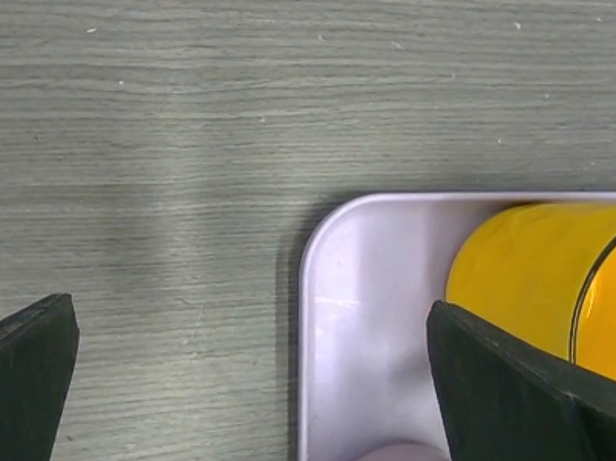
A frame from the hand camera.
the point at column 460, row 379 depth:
128 millimeters
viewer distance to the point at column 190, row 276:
242 millimeters
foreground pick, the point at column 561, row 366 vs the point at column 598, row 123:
The point at column 561, row 366
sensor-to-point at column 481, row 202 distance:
273 millimeters
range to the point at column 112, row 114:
228 millimeters
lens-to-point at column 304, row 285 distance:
246 millimeters
